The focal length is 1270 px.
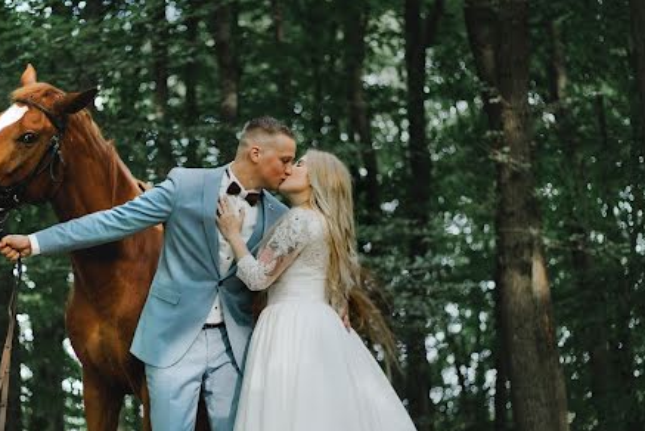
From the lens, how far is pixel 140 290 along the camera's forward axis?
26.0 ft

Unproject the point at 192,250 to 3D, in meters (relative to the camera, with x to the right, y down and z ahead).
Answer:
(-0.78, 0.21, 7.59)

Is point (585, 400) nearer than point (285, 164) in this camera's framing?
No

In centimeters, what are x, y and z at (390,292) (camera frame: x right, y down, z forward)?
(89, 102, 1674)

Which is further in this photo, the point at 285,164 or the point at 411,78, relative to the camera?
the point at 411,78

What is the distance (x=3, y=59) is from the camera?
14.3 meters

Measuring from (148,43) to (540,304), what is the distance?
5.82 m

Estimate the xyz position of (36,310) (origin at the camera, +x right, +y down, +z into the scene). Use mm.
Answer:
(-4001, 1330, 17462)

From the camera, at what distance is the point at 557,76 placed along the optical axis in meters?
21.2

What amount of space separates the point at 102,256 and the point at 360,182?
44.1 ft

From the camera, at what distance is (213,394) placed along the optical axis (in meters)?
7.64

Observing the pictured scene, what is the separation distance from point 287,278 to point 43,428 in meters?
14.9

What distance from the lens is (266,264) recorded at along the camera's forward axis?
7389 mm

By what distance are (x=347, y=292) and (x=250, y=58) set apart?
14399 mm

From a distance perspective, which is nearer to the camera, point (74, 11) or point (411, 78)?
point (74, 11)

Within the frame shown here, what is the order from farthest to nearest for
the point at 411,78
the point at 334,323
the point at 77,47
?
the point at 411,78
the point at 77,47
the point at 334,323

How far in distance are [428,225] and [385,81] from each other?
8.39m

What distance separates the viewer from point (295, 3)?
73.6ft

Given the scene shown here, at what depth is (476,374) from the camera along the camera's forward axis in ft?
93.0

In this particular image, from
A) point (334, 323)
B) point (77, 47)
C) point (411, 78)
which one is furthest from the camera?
point (411, 78)

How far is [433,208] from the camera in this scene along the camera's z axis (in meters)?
21.7

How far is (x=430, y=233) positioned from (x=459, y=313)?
334 cm

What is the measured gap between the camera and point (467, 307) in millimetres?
20009
